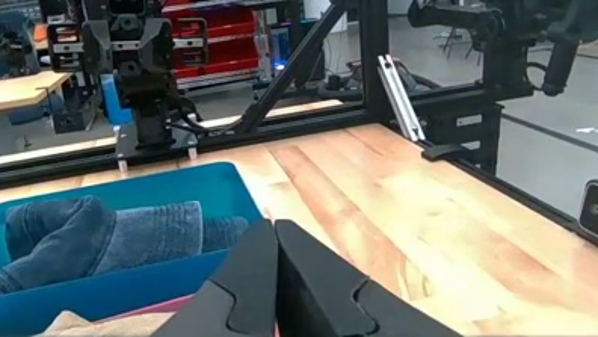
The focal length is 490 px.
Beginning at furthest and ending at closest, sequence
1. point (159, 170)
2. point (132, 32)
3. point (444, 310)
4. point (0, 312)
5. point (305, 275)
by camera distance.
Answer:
point (159, 170) > point (132, 32) > point (444, 310) > point (0, 312) > point (305, 275)

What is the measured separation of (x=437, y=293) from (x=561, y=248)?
0.134m

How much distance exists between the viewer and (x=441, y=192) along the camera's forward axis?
58.2 cm

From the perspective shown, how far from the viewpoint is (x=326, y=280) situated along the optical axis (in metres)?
0.077

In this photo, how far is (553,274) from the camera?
0.443m

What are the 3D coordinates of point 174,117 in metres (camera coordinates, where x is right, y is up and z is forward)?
(-0.211, 0.087, 0.804)

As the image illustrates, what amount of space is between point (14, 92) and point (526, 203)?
2.082m

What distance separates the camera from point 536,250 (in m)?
0.472

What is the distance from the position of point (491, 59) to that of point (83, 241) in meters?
0.746

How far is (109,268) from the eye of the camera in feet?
1.215

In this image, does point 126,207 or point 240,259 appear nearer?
point 240,259

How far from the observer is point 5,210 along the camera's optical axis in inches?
17.24

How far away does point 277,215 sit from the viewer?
21.73 inches

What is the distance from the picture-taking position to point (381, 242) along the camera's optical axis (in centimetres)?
49.3

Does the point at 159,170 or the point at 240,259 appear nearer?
the point at 240,259

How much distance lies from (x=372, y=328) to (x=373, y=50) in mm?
784

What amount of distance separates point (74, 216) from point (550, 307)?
383mm

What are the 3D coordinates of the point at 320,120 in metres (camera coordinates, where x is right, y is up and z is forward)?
(0.033, 0.081, 0.824)

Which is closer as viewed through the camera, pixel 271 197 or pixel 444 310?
pixel 444 310

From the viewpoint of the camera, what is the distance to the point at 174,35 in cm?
58.0

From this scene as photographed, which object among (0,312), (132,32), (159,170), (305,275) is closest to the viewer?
(305,275)

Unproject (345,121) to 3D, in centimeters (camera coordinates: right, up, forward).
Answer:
(7.3, 7.8, 83.0)

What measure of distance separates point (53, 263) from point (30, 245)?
0.228 ft
